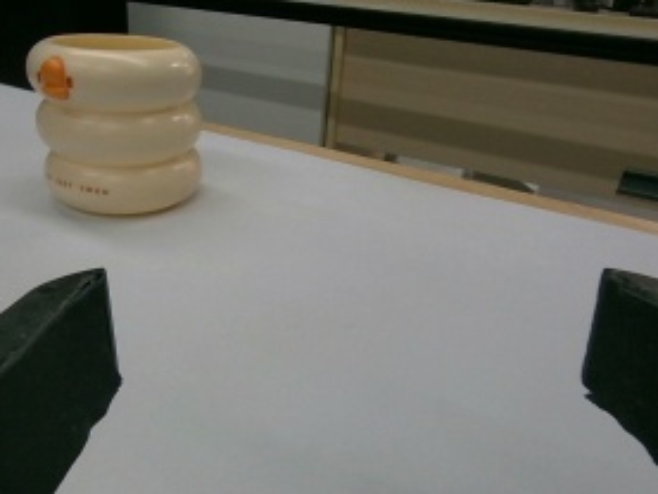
Seen from the camera, the cream cup seen at (119, 119) lies at a depth of 11.7 in.
In the real scene, the cream cup seen at (119, 119) and point (32, 141) are separated by 7.8 in, point to point.
In this image, the depth of point (205, 84) is roughly 64.9 in.
In this image, the depth of point (656, 169) is roughly 50.4 in.
